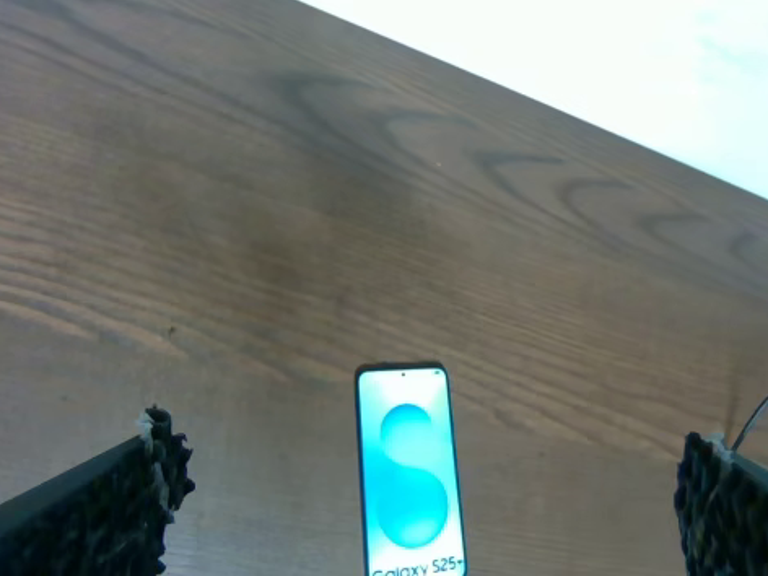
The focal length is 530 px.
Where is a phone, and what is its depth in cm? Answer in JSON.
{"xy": [415, 545], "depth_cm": 37.9}
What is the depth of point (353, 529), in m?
0.375
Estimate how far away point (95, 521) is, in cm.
7.6
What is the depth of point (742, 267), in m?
0.618
